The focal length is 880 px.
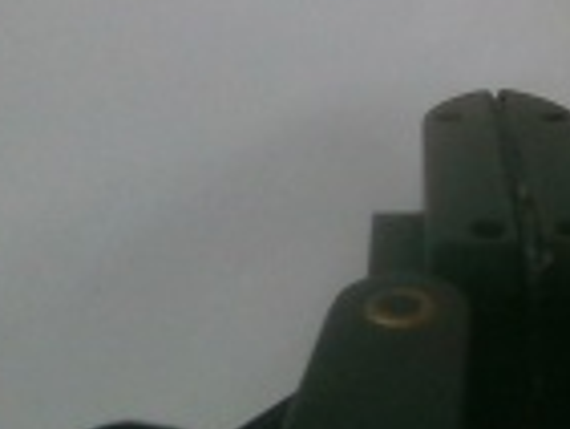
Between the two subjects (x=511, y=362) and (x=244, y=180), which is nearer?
(x=511, y=362)

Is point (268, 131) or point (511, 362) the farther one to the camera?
point (268, 131)

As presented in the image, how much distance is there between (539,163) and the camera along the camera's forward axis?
8.1cm

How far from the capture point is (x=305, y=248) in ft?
0.369

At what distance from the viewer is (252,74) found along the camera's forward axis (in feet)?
0.385

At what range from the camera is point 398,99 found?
117 mm

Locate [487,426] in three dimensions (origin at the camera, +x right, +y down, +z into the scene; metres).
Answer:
(0.017, 0.018, 0.074)

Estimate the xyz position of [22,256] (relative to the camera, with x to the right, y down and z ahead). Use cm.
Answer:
(-3.1, 0.5, 11.2)

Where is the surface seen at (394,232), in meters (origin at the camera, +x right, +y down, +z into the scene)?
(0.011, 0.002, 0.085)

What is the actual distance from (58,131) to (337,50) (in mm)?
37

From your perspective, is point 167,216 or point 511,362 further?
point 167,216

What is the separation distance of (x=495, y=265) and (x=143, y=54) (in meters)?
0.063

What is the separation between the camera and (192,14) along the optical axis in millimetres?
119

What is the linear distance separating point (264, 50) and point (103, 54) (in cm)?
2.1

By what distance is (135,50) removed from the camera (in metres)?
0.118

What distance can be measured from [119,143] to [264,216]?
21 mm

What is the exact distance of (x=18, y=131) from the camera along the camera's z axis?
115 mm

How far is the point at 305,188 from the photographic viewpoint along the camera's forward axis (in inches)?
4.50

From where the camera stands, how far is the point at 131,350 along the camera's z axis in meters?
0.110

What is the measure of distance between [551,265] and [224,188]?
0.171 feet
